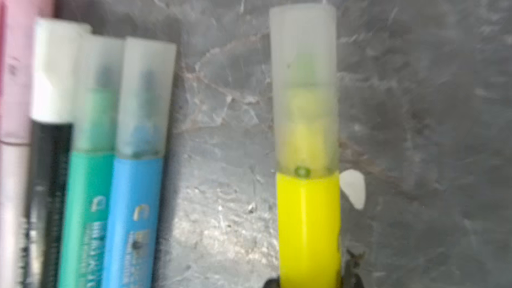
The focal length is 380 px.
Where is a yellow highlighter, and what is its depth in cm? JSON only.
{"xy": [298, 121], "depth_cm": 8.2}
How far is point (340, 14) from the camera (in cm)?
11.9
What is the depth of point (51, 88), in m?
0.122
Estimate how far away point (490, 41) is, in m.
0.112
